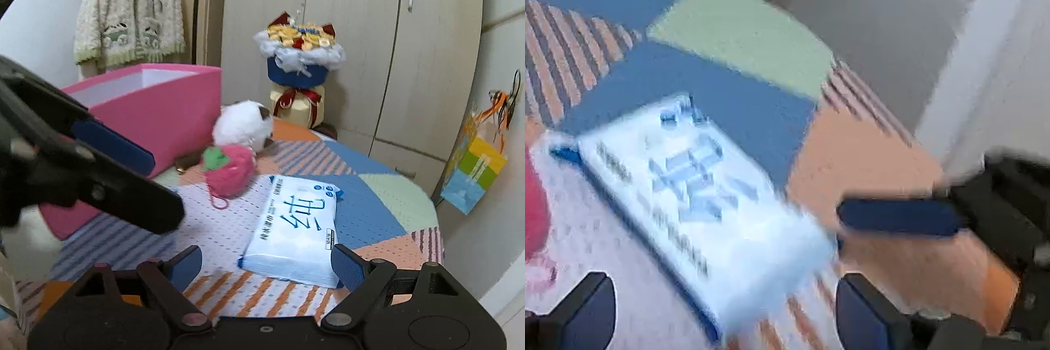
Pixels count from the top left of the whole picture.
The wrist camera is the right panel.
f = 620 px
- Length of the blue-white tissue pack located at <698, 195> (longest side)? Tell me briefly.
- around 11.6 centimeters
